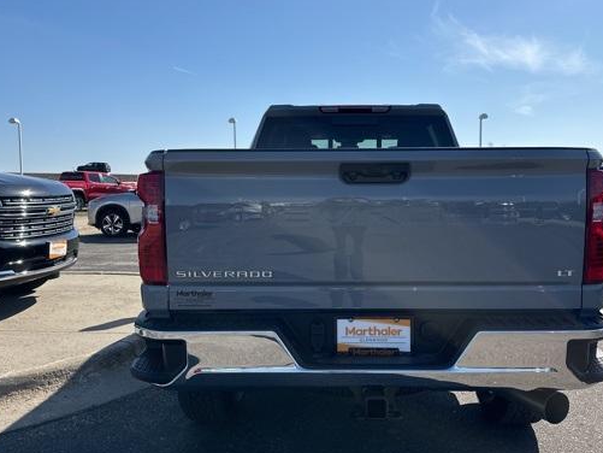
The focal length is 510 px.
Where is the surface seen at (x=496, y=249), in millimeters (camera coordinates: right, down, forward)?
(933, 112, 2391)

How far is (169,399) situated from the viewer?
152 inches

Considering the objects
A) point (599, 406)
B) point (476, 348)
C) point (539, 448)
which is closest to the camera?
point (476, 348)

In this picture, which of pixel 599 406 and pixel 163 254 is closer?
pixel 163 254

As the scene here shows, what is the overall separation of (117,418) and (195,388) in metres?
1.38

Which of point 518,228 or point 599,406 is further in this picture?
point 599,406

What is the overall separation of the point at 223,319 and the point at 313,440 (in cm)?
120

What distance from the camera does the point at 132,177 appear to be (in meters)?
57.3

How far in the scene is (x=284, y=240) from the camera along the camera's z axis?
8.07ft

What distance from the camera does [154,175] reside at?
2.50 meters

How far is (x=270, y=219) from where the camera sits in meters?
2.45

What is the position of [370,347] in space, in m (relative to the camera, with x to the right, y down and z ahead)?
(0.34, 0.59, 2.49)

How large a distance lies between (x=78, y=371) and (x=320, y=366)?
2.58m

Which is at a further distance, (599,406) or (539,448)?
(599,406)

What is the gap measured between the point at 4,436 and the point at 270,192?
2.45 metres

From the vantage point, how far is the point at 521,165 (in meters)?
2.39

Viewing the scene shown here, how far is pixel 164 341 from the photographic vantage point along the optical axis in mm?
2470

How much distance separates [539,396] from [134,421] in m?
2.59

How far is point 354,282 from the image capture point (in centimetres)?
246

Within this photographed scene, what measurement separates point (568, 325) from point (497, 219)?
601 mm

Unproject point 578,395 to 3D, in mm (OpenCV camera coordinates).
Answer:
(2105, 1286, 3759)

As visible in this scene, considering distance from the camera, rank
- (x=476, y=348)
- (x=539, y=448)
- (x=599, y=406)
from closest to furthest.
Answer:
(x=476, y=348)
(x=539, y=448)
(x=599, y=406)

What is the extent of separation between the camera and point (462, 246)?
2.40 metres
